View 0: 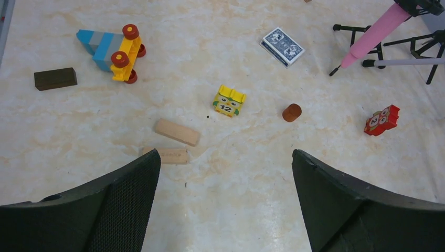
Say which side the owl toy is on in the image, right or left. right
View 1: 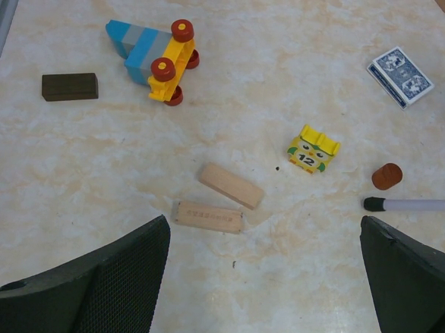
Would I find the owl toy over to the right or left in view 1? right
